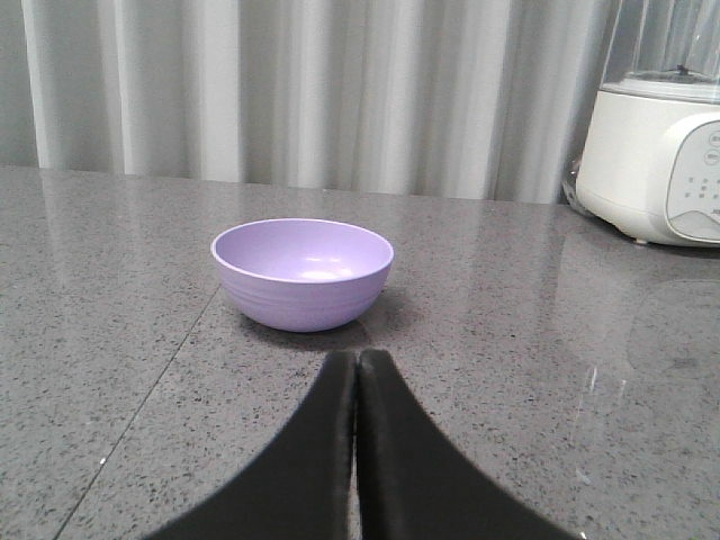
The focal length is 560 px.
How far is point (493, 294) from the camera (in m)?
0.503
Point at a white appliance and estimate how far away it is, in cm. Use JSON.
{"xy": [648, 174], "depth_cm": 61.9}
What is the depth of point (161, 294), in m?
0.459
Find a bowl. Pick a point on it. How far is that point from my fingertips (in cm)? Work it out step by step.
Where the fingertips would meet: pixel (360, 392), depth ≈ 12.0 cm
Bowl: pixel (343, 267), depth ≈ 46.7 cm
Ahead = object depth - fingertip depth = 46.7 - 12.0 = 34.7 cm
Right of the fingertips ≈ -1.4 cm
Down from the fingertips ≈ -1.8 cm
Distance = √(ahead² + right² + down²) = √(34.7² + (-1.4)² + (-1.8)²) = 34.8 cm
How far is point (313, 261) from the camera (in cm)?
47.4
